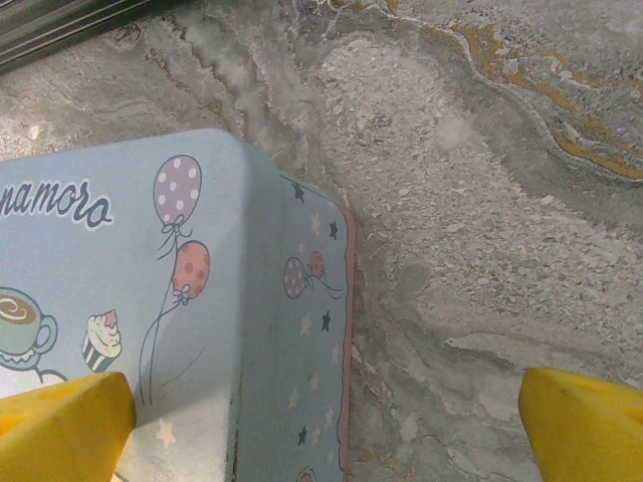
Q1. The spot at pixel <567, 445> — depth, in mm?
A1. 78 millimetres.

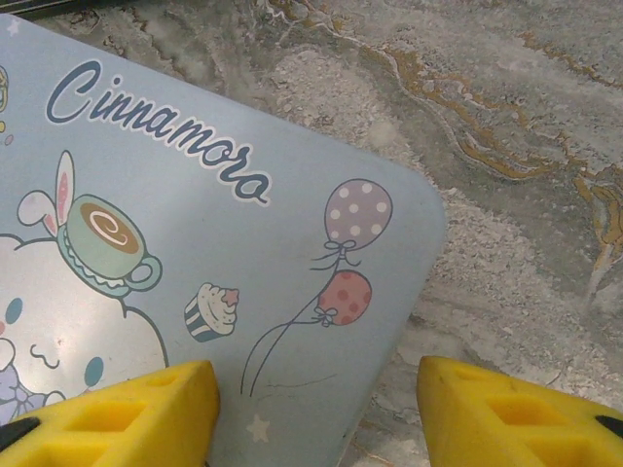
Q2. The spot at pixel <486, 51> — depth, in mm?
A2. 162 millimetres.

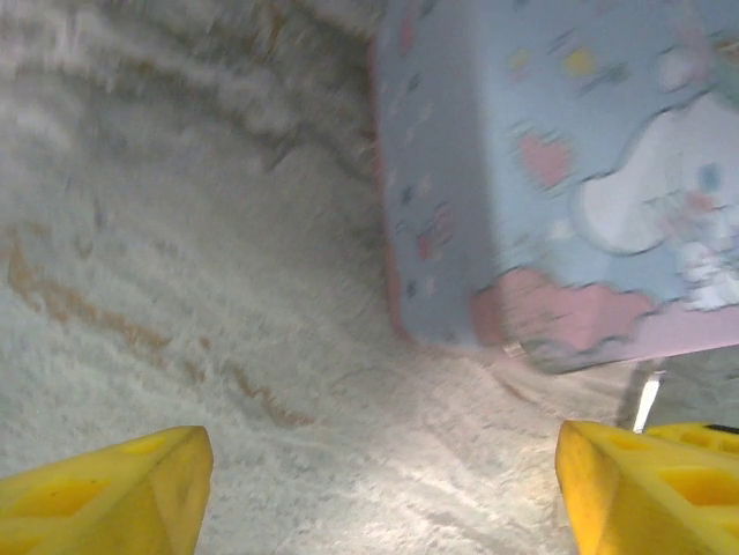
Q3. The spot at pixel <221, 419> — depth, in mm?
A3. 150 millimetres.

